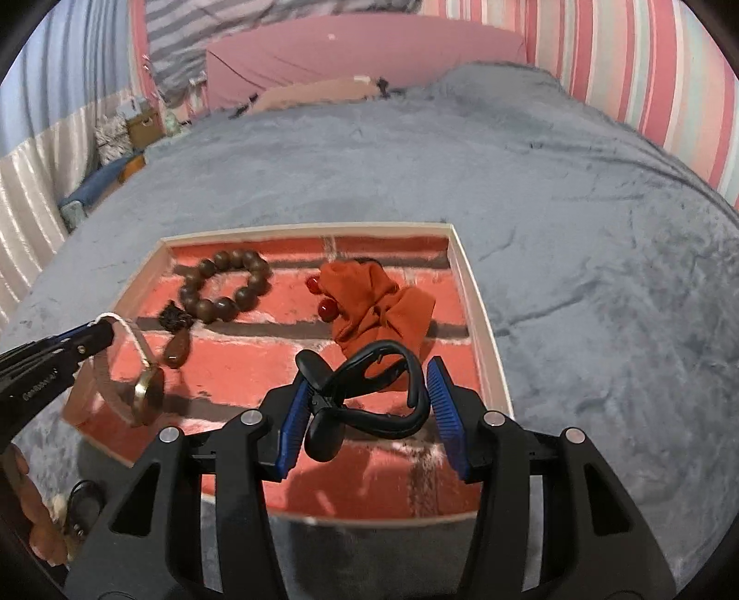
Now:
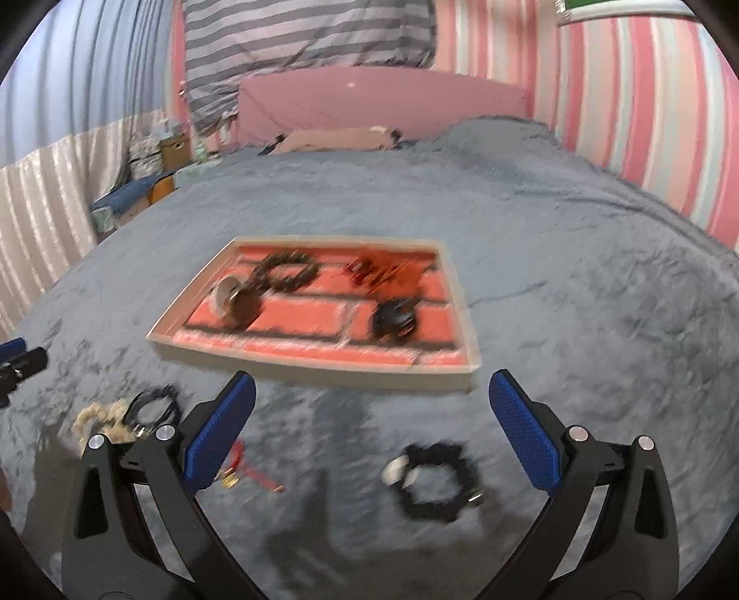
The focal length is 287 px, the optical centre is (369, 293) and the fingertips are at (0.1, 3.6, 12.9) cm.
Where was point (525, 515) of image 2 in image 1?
out of view
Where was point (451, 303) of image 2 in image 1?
[472, 335]
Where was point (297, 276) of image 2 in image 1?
[237, 295]
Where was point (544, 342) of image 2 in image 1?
[608, 396]
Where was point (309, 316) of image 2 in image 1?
[251, 370]
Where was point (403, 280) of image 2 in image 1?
[398, 305]
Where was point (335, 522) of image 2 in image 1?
out of view
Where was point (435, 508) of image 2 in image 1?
out of view
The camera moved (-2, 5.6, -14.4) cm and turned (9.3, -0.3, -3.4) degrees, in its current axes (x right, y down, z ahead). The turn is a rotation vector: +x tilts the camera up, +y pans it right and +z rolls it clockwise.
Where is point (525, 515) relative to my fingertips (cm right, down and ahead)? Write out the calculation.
Same point in image 1: out of view, so can't triangulate
Depth by eye ~ 14.3 cm
Right of the camera ~ 11.9 cm
Down from the camera ~ 16.9 cm
From the fingertips = (right, down, depth) - fingertips = (11.9, 16.9, 14.3) - (0.1, 3.6, 12.9) = (11.8, 13.3, 1.4) cm
If I closed now, would that point be between the fingertips? no
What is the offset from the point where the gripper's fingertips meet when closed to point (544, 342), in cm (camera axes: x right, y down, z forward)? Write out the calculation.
Same point in image 1: (608, 396)
Lens distortion: too large to triangulate
Depth by eye ~ 28.2 cm
Right of the camera ~ 20.2 cm
Down from the camera ~ 5.6 cm
From the fingertips = (right, down, depth) - fingertips = (20.2, 5.6, 28.2) - (0.1, 3.6, 12.9) = (20.1, 2.0, 15.3) cm
If I closed now, would that point be between the fingertips? no
